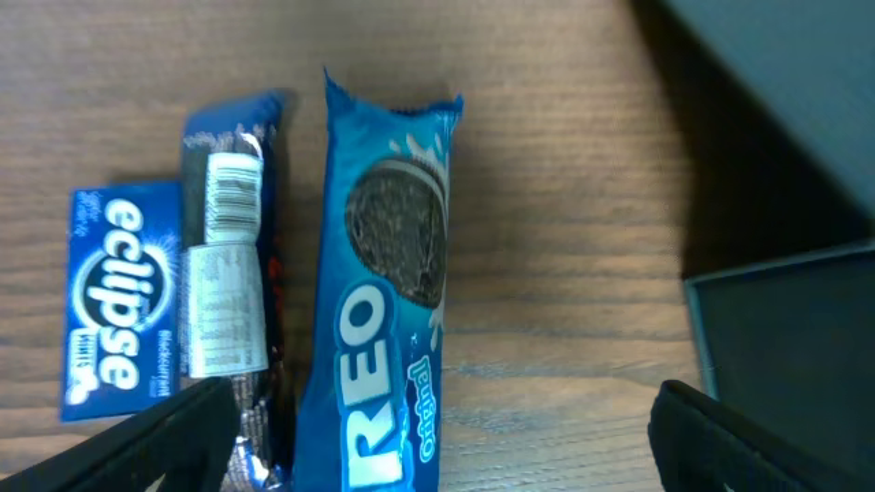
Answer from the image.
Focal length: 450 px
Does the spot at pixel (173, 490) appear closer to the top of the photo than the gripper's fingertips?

no

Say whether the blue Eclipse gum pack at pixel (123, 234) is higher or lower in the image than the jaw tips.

higher

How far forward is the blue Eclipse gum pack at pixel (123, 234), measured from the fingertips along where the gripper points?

6.2 cm

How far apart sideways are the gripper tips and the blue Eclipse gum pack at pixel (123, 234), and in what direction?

left by 10.5 cm

